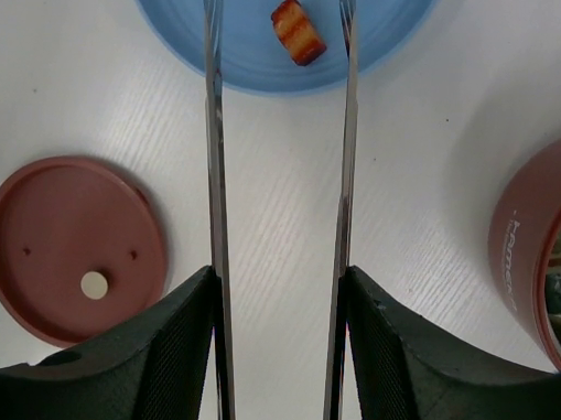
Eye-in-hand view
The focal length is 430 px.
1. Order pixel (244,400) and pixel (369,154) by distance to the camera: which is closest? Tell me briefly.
Out of pixel (244,400) and pixel (369,154), closest to the camera is pixel (369,154).
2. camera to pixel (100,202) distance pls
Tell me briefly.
Pixel (100,202) is at a depth of 31.3 cm.
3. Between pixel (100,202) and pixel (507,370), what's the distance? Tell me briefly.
Measured in 3D, the distance from pixel (100,202) to pixel (507,370) is 29.8 cm.
